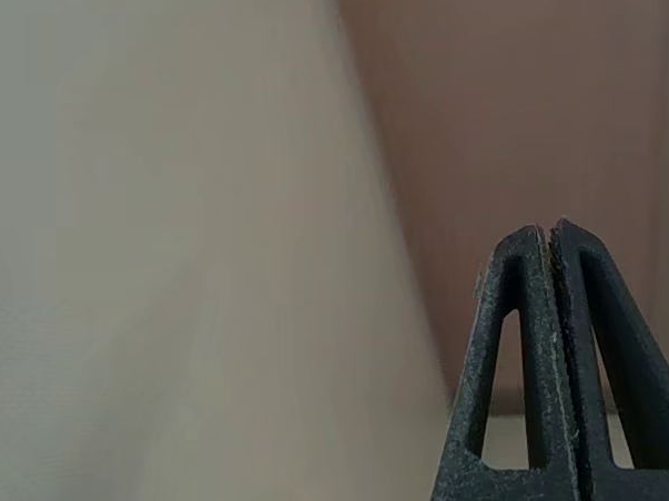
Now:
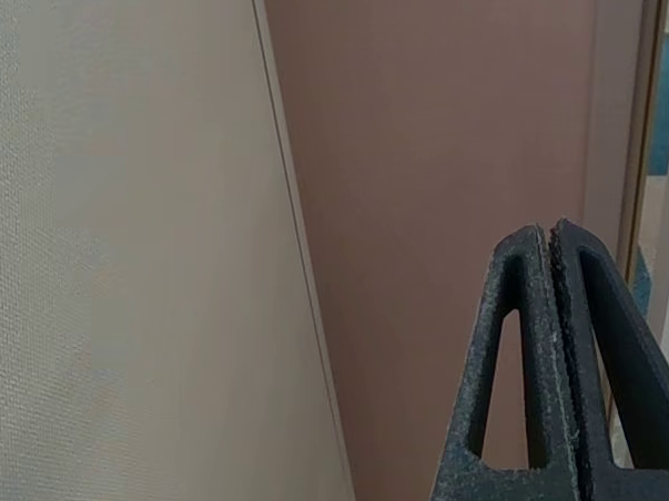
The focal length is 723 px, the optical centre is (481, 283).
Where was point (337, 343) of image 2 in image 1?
[410, 218]
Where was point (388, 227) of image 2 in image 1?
[454, 96]
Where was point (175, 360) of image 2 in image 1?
[237, 277]
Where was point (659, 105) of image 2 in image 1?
out of view
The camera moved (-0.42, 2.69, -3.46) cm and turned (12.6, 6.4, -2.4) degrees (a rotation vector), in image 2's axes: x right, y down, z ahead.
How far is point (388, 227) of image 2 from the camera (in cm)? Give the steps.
Match in image 1: (454, 96)
Lens distortion: small
Corrected for the turn = (454, 96) rotated by (-12.6, -6.4, 2.4) degrees = (379, 255)
Shift in y = 255 - 227 = 28 px
Pixels from centre = 255 - 283 = -28 px
Depth = (focal length * move down - pixels from centre * move ahead) / shift = (723 * 2.69 - (-28) * (-3.46)) / 28 = (1944.87 - 96.88) / 28 = 1847.99 / 28 = 66.0 cm
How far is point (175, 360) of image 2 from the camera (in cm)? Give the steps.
Match in image 1: (237, 277)
Lens distortion: small
Corrected for the turn = (237, 277) rotated by (-12.6, -6.4, 2.4) degrees = (133, 429)
Shift in y = 429 - 360 = 69 px
Pixels from centre = 429 - 283 = 146 px
Depth = (focal length * move down - pixels from centre * move ahead) / shift = (723 * 2.69 - 146 * (-3.46)) / 69 = (1944.87 - (-505.16)) / 69 = 2450.03 / 69 = 35.5 cm
